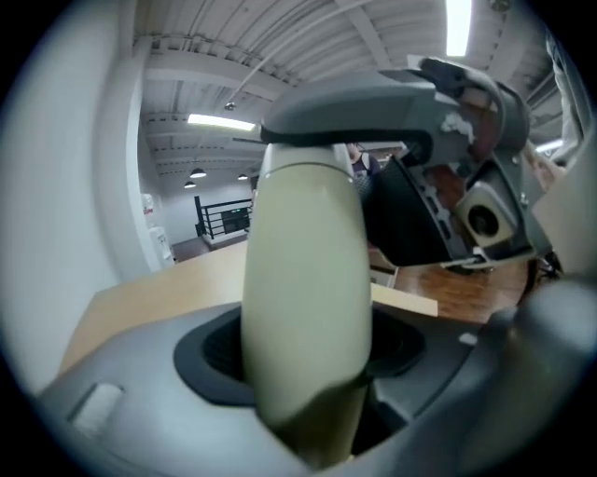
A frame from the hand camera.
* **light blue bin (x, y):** light blue bin not found
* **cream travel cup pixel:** (303, 279)
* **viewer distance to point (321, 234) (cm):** 6
